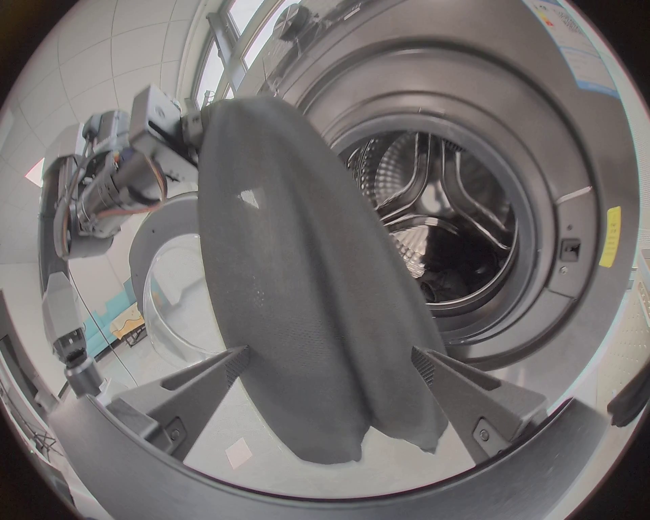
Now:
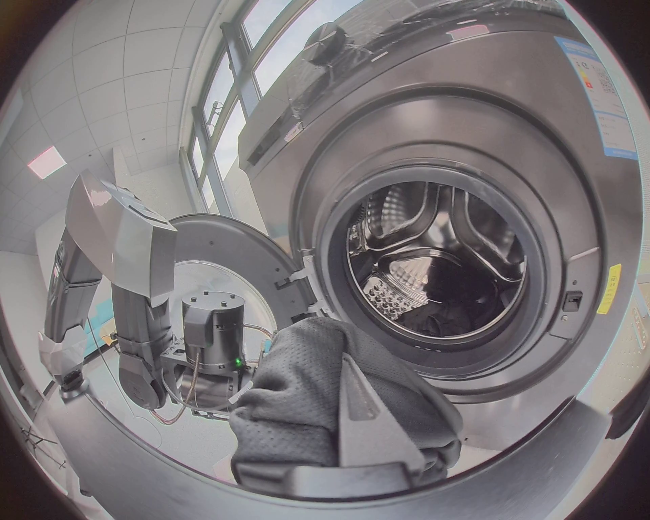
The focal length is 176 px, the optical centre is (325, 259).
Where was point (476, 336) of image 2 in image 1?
[471, 299]
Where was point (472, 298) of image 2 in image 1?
[471, 268]
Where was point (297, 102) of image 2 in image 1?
[272, 76]
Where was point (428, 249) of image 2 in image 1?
[423, 217]
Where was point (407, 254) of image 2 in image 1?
[402, 224]
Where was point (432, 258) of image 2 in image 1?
[428, 227]
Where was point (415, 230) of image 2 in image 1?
[407, 199]
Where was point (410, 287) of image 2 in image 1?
[409, 260]
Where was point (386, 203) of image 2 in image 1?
[379, 174]
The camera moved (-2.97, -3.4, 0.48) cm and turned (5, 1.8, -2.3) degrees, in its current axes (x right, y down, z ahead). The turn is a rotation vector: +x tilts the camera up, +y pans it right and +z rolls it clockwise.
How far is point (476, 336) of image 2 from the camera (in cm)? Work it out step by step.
In image 1: (471, 299)
Lens distortion: too large to triangulate
Estimated depth ≈ 22.2 cm
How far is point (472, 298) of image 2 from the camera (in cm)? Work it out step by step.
In image 1: (471, 268)
Lens distortion: too large to triangulate
Estimated depth ≈ 40.8 cm
